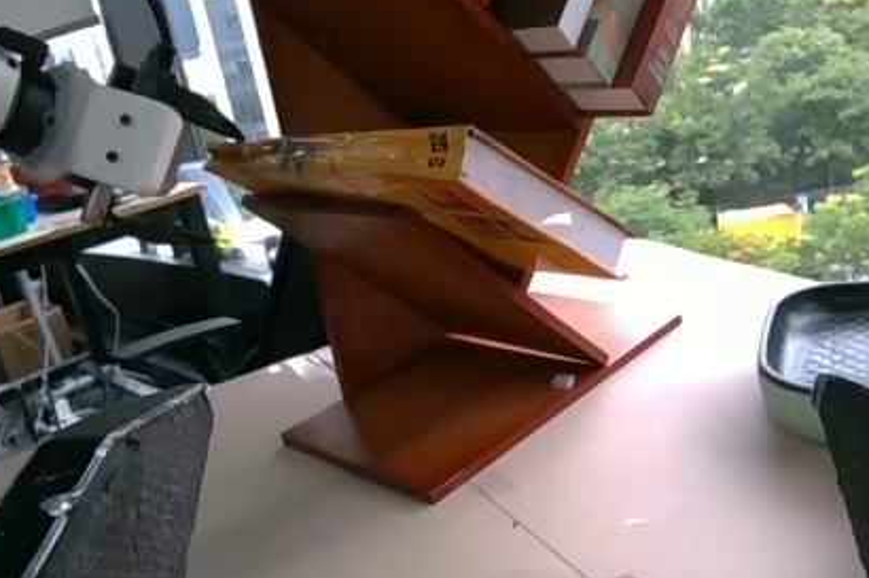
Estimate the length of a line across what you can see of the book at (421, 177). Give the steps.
True size ≈ 21.0 cm
Edges: (286, 138), (628, 237)
Size in pixels = √((628 − 286)² + (237 − 138)²) = 356 px
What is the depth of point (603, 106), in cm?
52.6
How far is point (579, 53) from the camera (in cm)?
48.4
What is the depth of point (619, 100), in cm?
51.0
